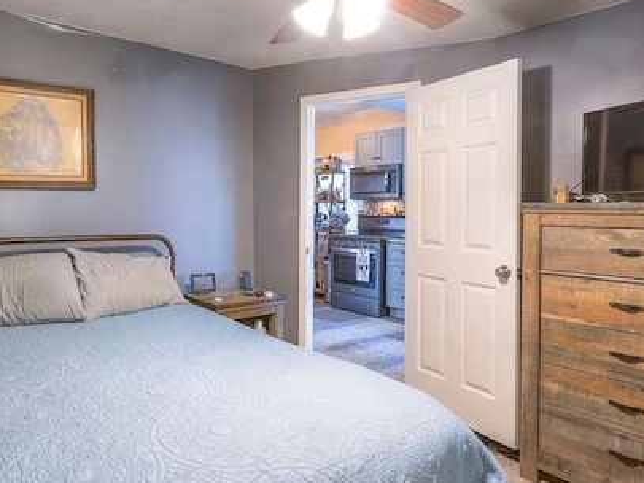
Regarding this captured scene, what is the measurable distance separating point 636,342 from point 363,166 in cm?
437

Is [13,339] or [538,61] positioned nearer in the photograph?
[13,339]

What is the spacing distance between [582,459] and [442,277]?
1.10m

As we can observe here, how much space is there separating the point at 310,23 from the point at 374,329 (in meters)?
3.83

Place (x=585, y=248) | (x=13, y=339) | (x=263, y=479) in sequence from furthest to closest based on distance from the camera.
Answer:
1. (x=585, y=248)
2. (x=13, y=339)
3. (x=263, y=479)

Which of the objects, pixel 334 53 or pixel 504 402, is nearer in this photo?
pixel 504 402

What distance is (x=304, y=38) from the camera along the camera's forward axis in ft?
10.0

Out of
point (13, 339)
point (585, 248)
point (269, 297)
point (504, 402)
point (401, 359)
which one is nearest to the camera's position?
point (13, 339)

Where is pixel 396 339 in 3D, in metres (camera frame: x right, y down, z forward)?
(0.69, 0.94, 4.87)

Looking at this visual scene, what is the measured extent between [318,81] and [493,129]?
1421 mm

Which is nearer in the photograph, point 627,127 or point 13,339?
point 13,339

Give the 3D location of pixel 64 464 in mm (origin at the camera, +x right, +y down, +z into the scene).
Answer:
(-593, 513, 1045)

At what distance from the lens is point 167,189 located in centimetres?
327

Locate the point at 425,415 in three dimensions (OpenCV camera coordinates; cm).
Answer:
(29, 50, 146)

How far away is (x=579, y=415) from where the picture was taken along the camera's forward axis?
2.33 m

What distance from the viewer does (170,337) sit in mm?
2078

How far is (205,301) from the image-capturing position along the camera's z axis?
3137 millimetres

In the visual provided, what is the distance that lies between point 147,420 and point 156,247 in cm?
212

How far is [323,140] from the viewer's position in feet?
23.2

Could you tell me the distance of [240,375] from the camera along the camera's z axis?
5.40 feet

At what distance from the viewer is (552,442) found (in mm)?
2426

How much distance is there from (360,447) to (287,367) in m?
0.55

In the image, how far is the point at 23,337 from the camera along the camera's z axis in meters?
1.97
